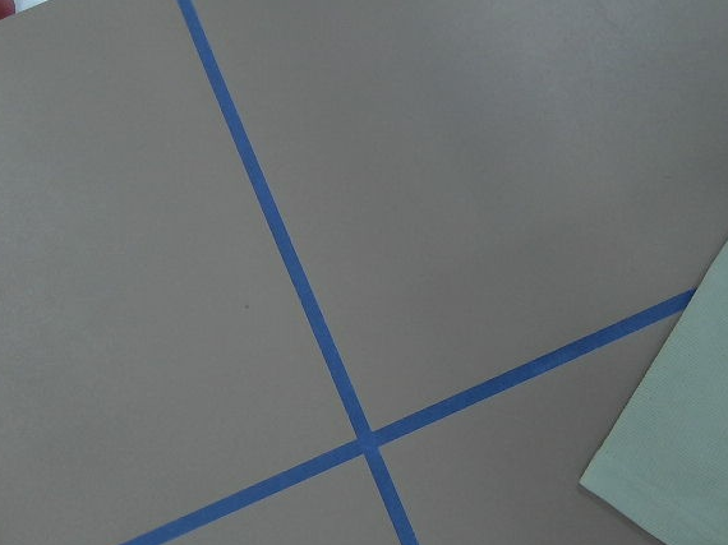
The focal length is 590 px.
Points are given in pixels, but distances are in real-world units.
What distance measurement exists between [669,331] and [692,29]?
222mm

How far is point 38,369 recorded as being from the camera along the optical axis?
0.393 meters

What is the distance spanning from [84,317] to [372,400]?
20.0cm

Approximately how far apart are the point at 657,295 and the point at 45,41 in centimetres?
47.5

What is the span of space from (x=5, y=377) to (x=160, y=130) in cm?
19.7

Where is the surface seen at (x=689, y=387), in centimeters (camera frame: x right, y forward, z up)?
(20.4, 36.8, -7.2)

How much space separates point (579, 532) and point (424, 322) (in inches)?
6.21

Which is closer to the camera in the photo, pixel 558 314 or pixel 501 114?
pixel 558 314

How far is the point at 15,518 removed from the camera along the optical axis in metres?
0.371

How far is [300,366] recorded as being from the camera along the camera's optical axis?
1.263 ft

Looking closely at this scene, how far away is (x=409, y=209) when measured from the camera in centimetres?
40.6

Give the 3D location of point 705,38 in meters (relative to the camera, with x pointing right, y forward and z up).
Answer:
(0.245, 0.425, 0.168)

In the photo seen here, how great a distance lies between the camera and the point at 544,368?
0.377 m

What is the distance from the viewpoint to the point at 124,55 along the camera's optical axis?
0.446m

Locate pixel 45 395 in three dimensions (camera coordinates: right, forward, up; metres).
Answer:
(-0.208, 0.389, -0.080)

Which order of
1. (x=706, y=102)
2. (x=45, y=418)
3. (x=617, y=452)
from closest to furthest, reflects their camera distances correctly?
(x=617, y=452), (x=45, y=418), (x=706, y=102)

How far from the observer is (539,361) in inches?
14.87

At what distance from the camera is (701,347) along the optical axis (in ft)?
1.226

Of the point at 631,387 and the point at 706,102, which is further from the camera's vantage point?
the point at 706,102

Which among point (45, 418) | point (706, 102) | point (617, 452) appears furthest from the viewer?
point (706, 102)

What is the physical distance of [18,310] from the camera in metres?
0.404

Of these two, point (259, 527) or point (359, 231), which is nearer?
point (259, 527)

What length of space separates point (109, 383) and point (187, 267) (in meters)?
0.091
